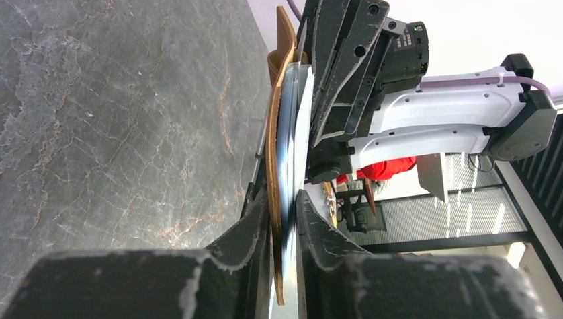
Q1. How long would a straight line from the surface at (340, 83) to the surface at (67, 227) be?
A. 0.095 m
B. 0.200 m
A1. B

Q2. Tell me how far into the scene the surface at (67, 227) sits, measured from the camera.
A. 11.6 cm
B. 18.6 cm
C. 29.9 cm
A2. B

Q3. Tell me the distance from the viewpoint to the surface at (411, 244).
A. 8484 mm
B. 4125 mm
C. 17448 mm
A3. B

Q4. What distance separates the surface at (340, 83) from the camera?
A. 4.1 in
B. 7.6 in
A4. B

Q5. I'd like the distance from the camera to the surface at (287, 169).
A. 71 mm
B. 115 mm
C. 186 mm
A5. B

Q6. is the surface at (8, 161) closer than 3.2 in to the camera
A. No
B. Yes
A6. A

